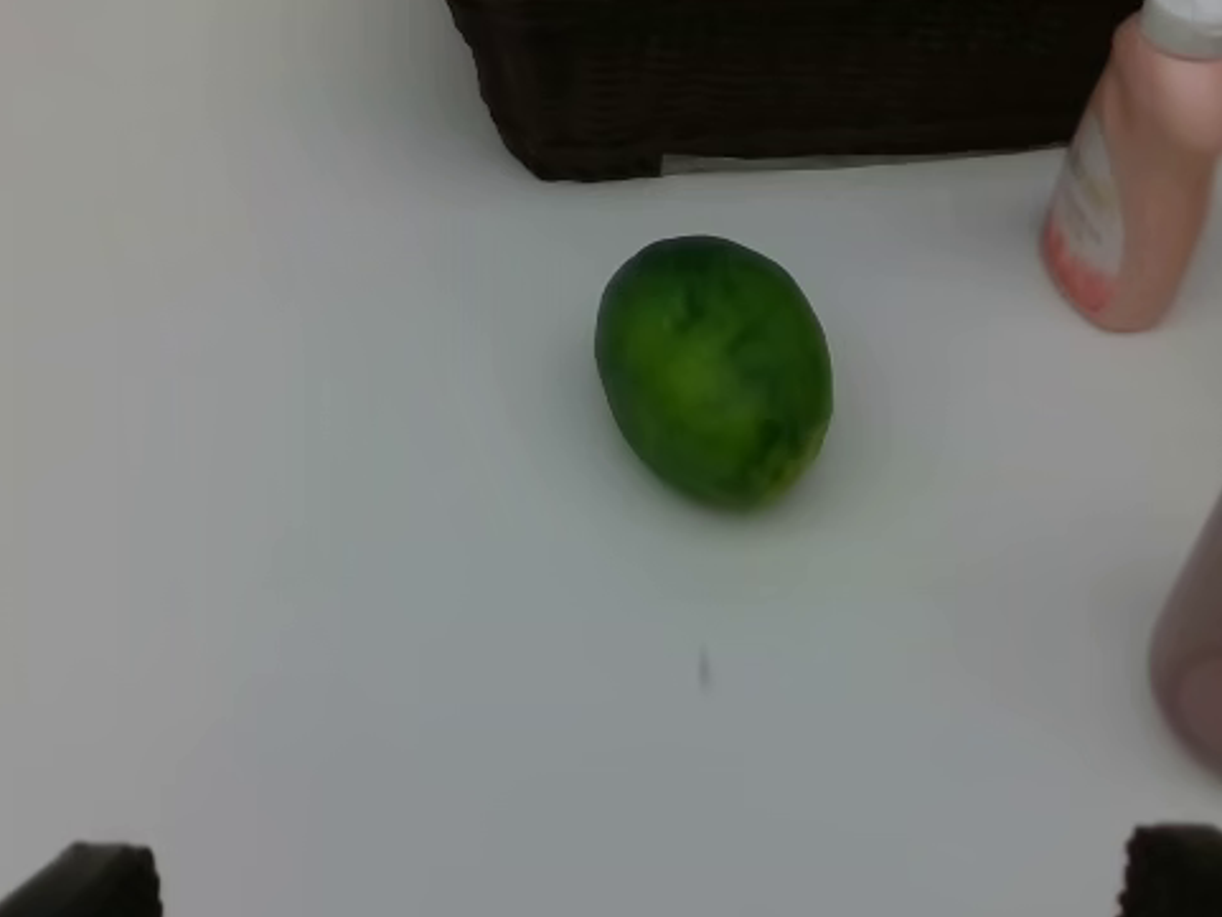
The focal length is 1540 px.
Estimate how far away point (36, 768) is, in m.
0.40
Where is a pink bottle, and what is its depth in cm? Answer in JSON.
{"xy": [1147, 174], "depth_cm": 44.5}
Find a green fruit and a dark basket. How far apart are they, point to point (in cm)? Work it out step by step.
Green fruit: at (715, 372), depth ≈ 42.0 cm
Dark basket: at (786, 44), depth ≈ 48.4 cm
Difference across the image ≈ 11.1 cm
Depth difference = 48.4 - 42.0 = 6.4 cm
Straight-line distance = √(difference across the image² + depth difference²) = √(11.1² + 6.4²) = 12.8 cm
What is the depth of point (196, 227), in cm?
52.4
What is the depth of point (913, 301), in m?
0.50
